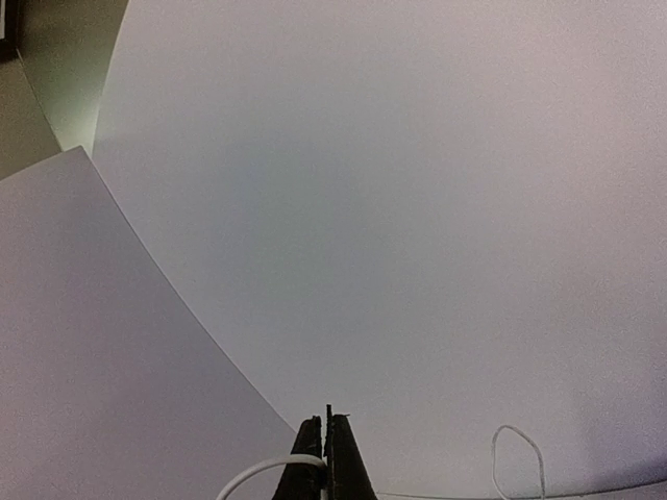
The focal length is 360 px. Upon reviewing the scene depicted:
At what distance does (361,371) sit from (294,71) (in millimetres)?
362

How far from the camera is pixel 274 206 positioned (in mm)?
399

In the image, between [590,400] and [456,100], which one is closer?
[456,100]

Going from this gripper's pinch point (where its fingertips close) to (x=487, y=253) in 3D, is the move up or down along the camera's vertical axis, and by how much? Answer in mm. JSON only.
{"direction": "up", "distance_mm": 50}

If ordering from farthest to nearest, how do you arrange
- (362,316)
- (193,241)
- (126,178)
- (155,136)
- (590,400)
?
(126,178) → (193,241) → (155,136) → (362,316) → (590,400)

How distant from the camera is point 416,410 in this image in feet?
1.390

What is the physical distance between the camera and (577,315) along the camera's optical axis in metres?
0.248

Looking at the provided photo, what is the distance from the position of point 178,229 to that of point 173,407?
31.2 centimetres

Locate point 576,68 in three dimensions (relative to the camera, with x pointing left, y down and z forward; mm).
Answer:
(-165, -120, 174)

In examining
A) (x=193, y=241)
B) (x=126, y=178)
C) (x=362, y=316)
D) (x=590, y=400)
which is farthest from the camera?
(x=126, y=178)

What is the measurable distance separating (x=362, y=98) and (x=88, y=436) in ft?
2.035

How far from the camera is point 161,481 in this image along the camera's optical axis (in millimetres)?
474

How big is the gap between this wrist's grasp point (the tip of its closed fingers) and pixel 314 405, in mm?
516

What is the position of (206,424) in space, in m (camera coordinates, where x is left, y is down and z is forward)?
(0.216, 0.314, 0.572)

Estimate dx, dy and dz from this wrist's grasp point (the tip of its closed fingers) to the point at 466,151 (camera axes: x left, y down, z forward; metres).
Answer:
(-0.107, -0.127, 0.157)

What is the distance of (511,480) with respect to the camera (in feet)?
1.249

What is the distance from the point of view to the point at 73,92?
3.017 feet

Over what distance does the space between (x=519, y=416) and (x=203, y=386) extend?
20.54 inches

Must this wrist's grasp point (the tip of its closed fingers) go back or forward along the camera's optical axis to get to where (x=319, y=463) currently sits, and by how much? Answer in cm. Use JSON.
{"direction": "back", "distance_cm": 2.2}

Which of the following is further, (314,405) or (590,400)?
(314,405)

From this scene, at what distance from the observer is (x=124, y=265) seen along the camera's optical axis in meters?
0.611

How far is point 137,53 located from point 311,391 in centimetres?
58.9

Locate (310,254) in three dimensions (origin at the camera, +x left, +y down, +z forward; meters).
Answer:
(0.018, 0.005, 0.402)

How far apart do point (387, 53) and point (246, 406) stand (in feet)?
2.057

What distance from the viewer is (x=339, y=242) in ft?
1.208

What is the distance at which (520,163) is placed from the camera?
22.9 centimetres

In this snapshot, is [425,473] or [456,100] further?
[425,473]
